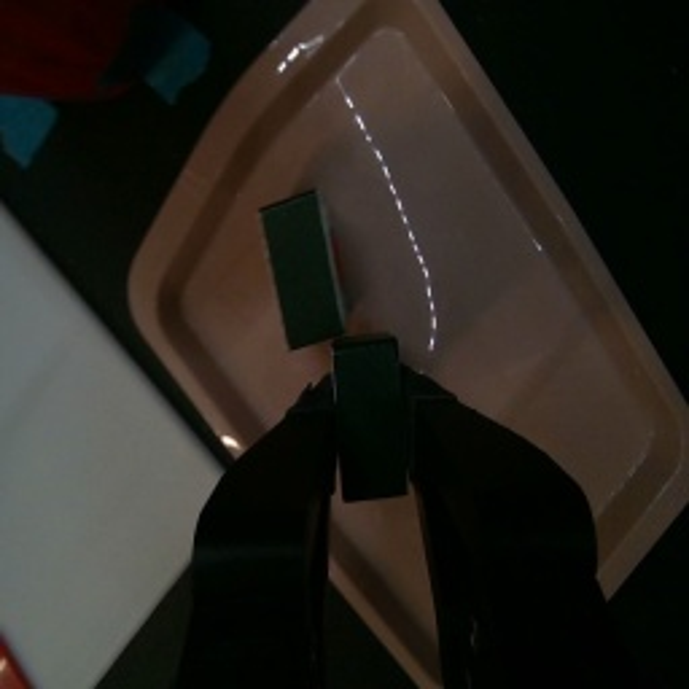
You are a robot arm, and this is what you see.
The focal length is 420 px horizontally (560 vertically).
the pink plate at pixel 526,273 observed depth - 17.8 centimetres
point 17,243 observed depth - 17.9 centimetres
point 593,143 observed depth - 17.1 centimetres
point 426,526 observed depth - 11.4 centimetres
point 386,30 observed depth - 16.6 centimetres
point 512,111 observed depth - 17.0 centimetres
